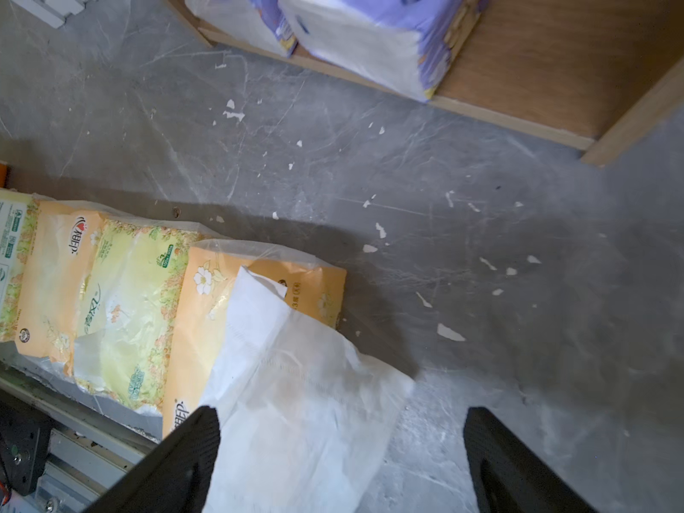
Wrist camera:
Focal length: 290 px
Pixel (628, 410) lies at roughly 0.149 metres from the camera.
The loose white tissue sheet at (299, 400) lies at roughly 0.147 metres from the camera.
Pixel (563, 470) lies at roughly 0.155 metres from the camera.
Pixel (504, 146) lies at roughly 0.179 metres from the camera.
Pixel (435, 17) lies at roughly 0.123 metres from the camera.
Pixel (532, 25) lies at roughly 0.161 metres from the camera.
